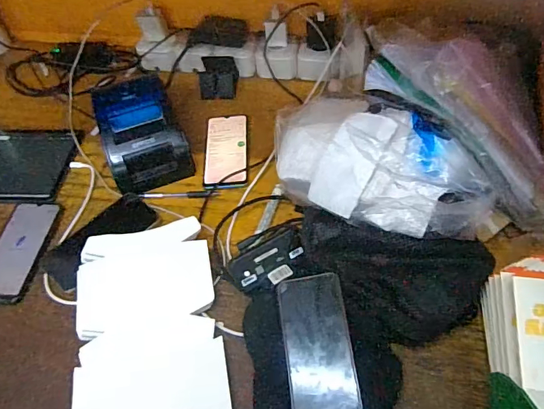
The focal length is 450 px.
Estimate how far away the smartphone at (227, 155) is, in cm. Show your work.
Edges: (225, 116), (225, 187)
Real size across the line of sight ≈ 12.2 cm
Apparent size = 187 − 116 = 71 px
Distance from the camera = focal length × real size ÷ apparent size = 450 × 12.2 ÷ 71 = 77.3 cm
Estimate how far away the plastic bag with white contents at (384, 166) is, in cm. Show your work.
Edges: (274, 139), (494, 200)
Real size across the line of sight ≈ 29.6 cm
Apparent size = √((494 − 274)² + (200 − 139)²) = 228 px
Distance from the camera = focal length × real size ÷ apparent size = 450 × 29.6 ÷ 228 = 58.4 cm
